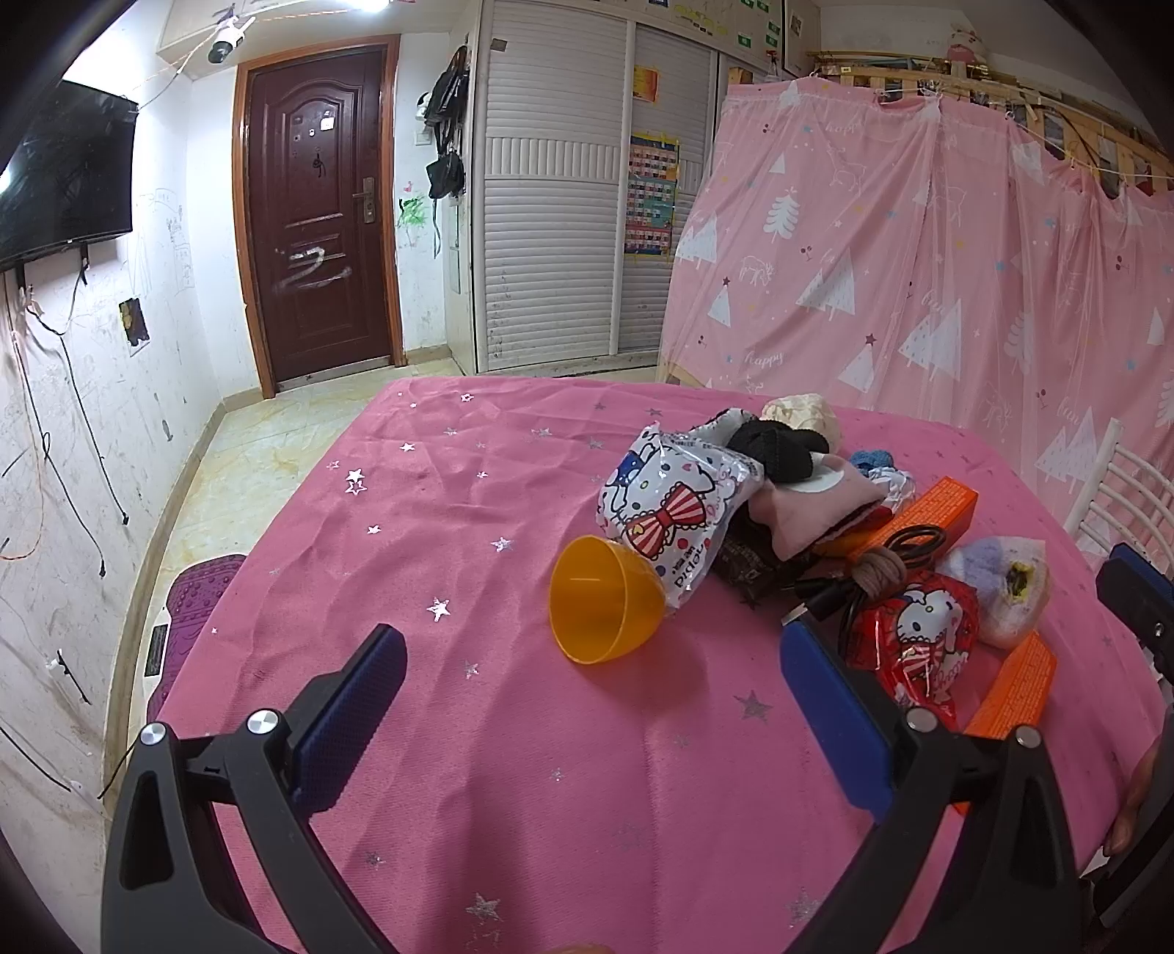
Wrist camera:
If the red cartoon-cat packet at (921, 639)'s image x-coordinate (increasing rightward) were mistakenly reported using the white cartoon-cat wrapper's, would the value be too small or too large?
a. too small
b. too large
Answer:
a. too small
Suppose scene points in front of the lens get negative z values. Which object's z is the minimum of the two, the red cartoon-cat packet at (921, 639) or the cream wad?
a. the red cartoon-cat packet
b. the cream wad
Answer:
b. the cream wad
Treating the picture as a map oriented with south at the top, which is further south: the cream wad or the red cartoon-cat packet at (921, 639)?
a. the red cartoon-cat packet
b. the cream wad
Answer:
b. the cream wad
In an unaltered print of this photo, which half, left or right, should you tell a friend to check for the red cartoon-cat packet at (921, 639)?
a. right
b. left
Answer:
a. right
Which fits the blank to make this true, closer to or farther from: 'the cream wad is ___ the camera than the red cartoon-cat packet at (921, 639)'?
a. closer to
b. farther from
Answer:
b. farther from
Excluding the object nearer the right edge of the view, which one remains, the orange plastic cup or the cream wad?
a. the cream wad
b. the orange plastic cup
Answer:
b. the orange plastic cup
